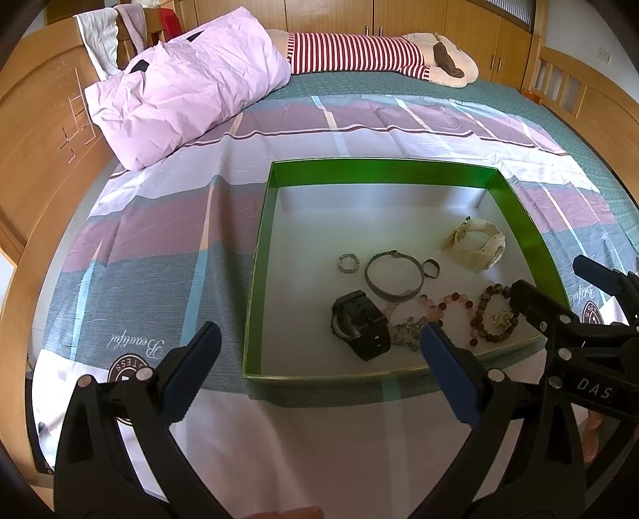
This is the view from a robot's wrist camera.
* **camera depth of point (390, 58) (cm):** 66
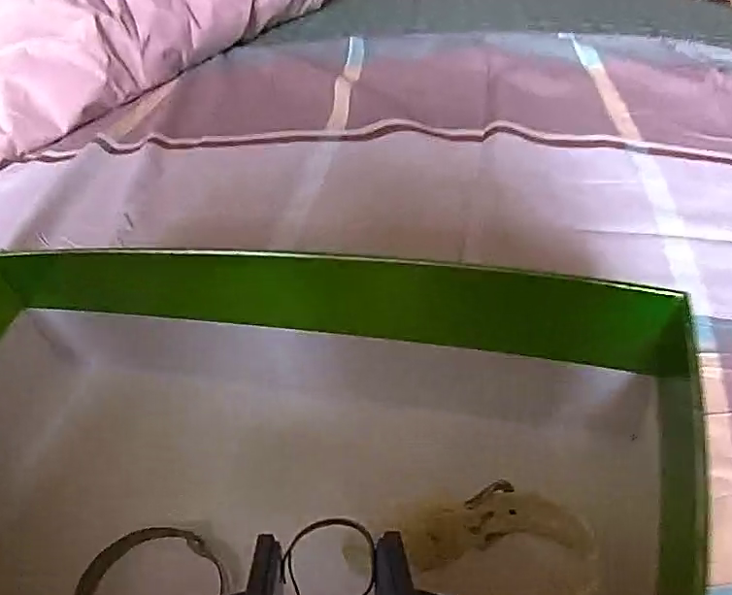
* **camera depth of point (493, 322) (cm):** 18
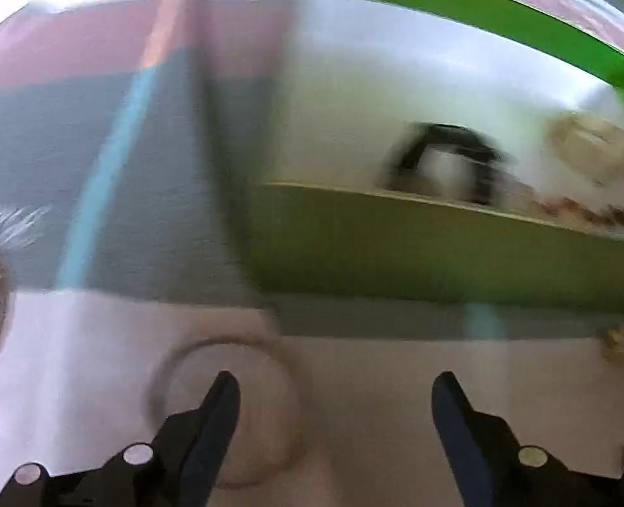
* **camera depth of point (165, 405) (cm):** 14
